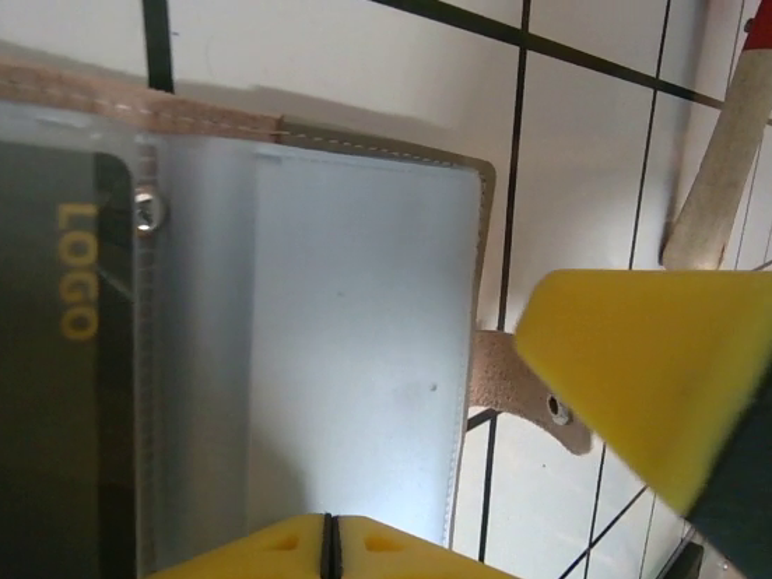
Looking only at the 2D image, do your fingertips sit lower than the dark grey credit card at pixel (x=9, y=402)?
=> yes
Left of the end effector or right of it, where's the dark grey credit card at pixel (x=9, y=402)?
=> left
